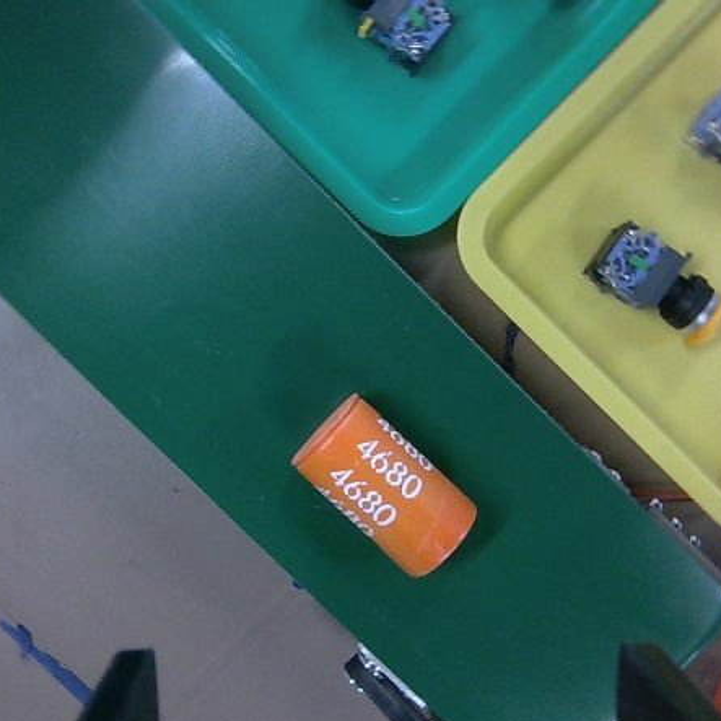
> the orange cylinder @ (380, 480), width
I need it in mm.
44 millimeters
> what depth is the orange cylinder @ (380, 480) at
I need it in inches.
13.5 inches
